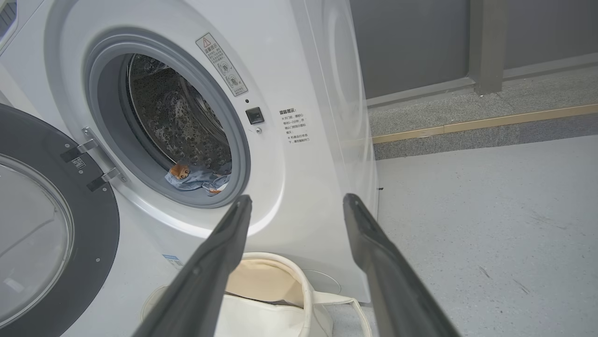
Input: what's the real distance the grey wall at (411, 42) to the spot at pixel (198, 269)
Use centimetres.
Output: 123.7 centimetres.
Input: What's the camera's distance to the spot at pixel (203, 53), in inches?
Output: 11.7 inches.
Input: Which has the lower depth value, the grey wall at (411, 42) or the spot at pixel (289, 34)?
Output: The spot at pixel (289, 34).
